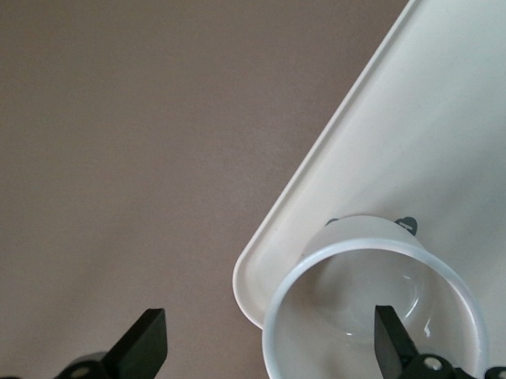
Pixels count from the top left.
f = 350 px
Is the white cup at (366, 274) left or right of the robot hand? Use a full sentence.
Relative to the end effector, the white cup falls on the right.
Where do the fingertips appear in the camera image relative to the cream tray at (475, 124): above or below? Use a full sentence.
The fingertips appear below the cream tray at (475, 124) in the camera image.
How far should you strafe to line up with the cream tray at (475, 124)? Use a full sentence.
The side-to-side move that centers the gripper on the cream tray is 0.122 m to the right.
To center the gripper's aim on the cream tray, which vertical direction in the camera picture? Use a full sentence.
Seen from the hand camera, aiming at the cream tray calls for a shift up.
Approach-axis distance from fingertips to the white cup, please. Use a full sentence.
To be level with the white cup, the gripper must still advance 0.063 m.
